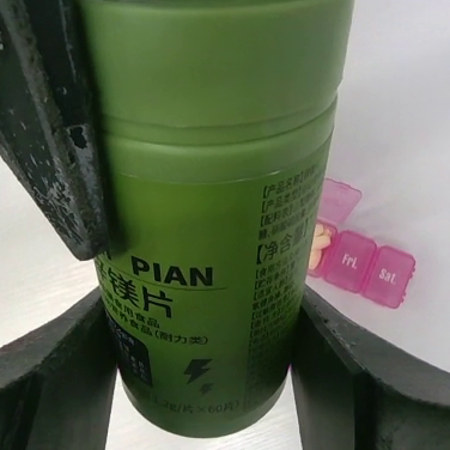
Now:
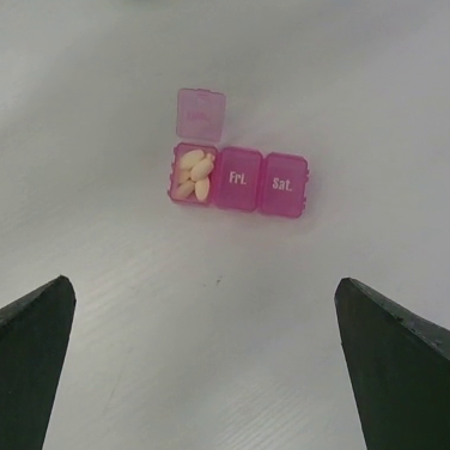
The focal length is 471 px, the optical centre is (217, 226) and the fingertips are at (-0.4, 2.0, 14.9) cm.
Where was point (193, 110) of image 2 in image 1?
[329, 196]
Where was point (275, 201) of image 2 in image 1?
[378, 289]
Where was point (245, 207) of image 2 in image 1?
[350, 288]
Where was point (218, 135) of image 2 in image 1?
[342, 219]
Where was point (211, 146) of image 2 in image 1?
[332, 225]
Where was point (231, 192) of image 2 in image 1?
[341, 271]
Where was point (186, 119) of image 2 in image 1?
[322, 200]
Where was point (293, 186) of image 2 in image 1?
[398, 280]
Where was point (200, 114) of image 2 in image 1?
[334, 200]
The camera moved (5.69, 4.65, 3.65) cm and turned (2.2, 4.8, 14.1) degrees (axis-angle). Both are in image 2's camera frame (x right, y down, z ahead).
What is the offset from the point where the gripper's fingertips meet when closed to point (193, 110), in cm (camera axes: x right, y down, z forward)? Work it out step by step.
In image 1: (329, 196)
Lens distortion: small
Corrected for the turn = (329, 196) rotated by (-2.2, -4.8, -14.1) degrees = (280, 193)
Disparity in x = 280 - 193 = 87 px
Pixels from centre = 280 - 217 = 63 px
Depth = (focal length × move right - pixels from centre × move ahead) / disparity = (471 × 5.69 - 63 × 3.65) / 87 = (2679.99 - 229.95) / 87 = 2450.04 / 87 = 28.2 cm
Right of the camera = (x - centre x) × depth / focal length = (193 - 217) × 28.2 / 471 = -1.4 cm
Down from the camera = (y - centre y) × depth / focal length = (110 - 226) × 28.2 / 471 = -6.9 cm
From the fingertips = (right, down, depth) - fingertips = (-1.4, -6.9, 28.2) - (-0.4, 2.0, 14.9) = (-1.0, -8.9, 13.3) cm
Would the fingertips close on that exact spot? no
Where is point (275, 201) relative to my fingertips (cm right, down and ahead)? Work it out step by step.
In image 1: (378, 289)
Lens distortion: small
Corrected for the turn = (378, 289) rotated by (-2.2, -4.8, -14.1) degrees = (348, 270)
Disparity in x = 348 - 275 = 73 px
Pixels from centre = 348 - 217 = 131 px
Depth = (focal length × move right - pixels from centre × move ahead) / disparity = (471 × 5.69 - 131 × 3.65) / 73 = (2679.99 - 478.15) / 73 = 2201.84 / 73 = 30.2 cm
Right of the camera = (x - centre x) × depth / focal length = (275 - 217) × 30.2 / 471 = 3.7 cm
Down from the camera = (y - centre y) × depth / focal length = (201 - 226) × 30.2 / 471 = -1.6 cm
From the fingertips = (right, down, depth) - fingertips = (3.7, -1.6, 30.2) - (-0.4, 2.0, 14.9) = (4.1, -3.6, 15.3) cm
Would the fingertips close on that exact spot? no
